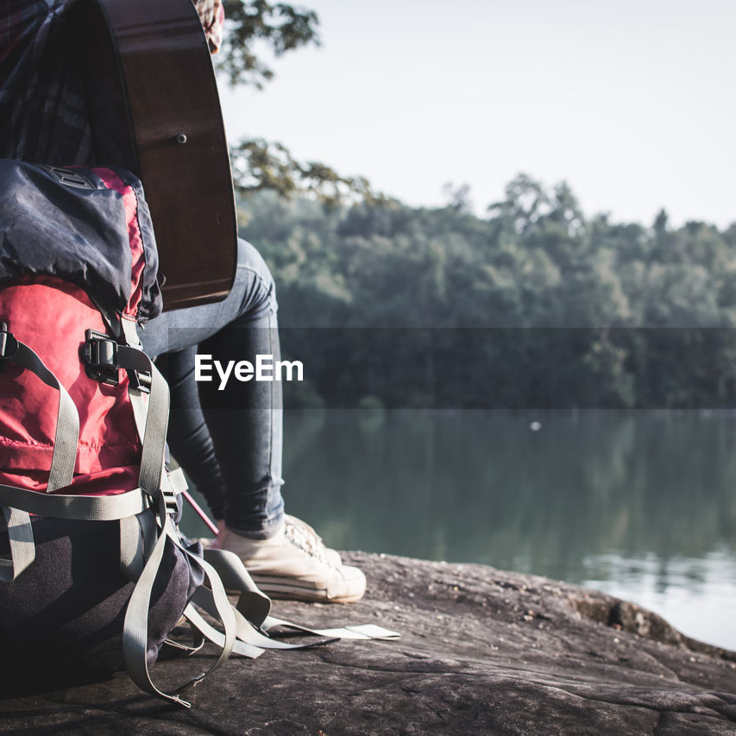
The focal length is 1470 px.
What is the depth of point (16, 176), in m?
1.500
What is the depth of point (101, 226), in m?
1.520
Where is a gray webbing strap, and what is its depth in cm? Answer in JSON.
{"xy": [263, 605], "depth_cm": 177.9}
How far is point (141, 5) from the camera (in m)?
1.630
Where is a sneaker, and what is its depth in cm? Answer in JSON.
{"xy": [295, 565], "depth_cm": 208.1}
